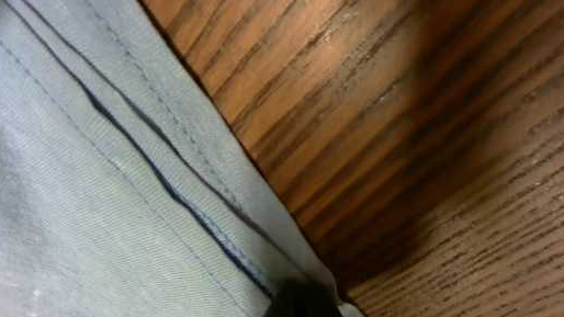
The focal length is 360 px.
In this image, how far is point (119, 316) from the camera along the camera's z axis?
129mm

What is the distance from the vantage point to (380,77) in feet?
0.221

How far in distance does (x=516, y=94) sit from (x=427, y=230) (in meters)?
0.033

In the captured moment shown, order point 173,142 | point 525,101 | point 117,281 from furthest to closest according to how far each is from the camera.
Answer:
point 117,281 → point 173,142 → point 525,101

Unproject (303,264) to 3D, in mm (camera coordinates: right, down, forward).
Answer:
(6, 28, 91)

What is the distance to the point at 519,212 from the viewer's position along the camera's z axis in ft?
0.228

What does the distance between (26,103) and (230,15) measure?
0.066m

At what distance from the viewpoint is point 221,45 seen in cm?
7.5

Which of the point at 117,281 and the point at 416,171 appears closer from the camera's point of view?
the point at 416,171

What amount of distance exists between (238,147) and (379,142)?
0.105ft

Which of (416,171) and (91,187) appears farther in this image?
(91,187)

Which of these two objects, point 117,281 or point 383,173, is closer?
point 383,173

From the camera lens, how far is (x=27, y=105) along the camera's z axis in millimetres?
100

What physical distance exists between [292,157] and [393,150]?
0.073ft

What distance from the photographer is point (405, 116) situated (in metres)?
0.069

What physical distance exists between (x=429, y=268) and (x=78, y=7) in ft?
0.325

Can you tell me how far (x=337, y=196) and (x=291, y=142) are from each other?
0.016 m

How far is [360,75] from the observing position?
0.068m

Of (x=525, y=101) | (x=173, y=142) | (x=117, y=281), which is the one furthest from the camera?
(x=117, y=281)

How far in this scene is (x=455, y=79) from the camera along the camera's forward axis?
0.208 feet

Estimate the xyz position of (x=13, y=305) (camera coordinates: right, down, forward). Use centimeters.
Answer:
(-11.0, 6.1, 15.0)

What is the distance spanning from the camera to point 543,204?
0.221 ft

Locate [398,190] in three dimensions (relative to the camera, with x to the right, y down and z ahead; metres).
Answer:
(0.025, 0.007, 0.076)
